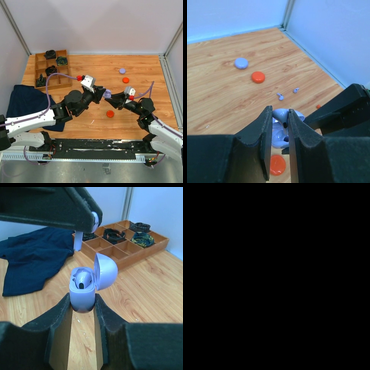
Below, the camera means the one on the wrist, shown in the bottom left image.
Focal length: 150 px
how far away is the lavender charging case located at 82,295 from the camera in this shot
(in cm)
The camera is 11.0 centimeters from the lavender charging case located at 82,295.
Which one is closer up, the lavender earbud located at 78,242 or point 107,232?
Pretty sure it's the lavender earbud located at 78,242.
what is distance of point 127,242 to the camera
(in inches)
Depth: 24.4 inches.
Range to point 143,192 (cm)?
I'd say 73.5 centimeters.
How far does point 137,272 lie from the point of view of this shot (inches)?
Its depth is about 21.3 inches.
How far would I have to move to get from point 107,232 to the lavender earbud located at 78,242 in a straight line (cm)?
53.9 centimeters
